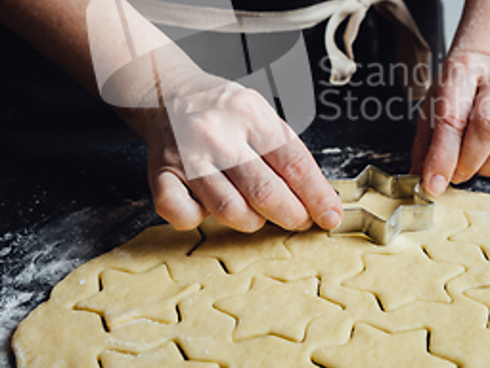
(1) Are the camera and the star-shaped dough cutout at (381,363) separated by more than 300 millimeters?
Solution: Yes
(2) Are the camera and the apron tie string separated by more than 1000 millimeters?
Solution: No
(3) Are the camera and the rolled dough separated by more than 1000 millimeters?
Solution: No
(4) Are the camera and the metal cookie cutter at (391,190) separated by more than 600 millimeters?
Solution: Yes
